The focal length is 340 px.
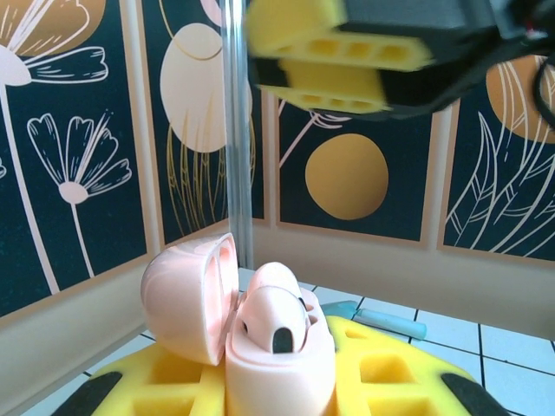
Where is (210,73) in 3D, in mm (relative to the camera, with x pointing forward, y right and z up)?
(713, -137, 285)

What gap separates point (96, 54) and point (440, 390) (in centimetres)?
57.9

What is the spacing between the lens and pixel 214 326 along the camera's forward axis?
0.213 feet

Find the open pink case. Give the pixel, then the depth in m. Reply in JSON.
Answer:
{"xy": [261, 355], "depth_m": 0.057}

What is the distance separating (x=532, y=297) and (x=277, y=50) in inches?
27.01

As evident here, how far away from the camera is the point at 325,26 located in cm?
10.4

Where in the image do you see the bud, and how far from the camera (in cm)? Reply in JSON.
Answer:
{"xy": [273, 316], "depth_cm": 5.9}

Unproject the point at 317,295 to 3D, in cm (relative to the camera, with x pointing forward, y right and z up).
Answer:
(68.7, 8.4, -17.1)

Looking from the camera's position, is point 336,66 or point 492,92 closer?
point 336,66

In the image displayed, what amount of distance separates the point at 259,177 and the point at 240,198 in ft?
0.229

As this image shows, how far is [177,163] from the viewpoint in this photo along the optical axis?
65.9cm

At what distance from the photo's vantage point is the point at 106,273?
54.4cm

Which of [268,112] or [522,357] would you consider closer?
[522,357]

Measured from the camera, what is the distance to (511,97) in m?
0.548

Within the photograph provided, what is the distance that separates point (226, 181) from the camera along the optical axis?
80.8cm

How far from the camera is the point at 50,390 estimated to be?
0.452m

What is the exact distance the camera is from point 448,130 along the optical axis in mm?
601

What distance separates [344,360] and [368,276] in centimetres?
70.2

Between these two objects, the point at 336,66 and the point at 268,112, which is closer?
the point at 336,66
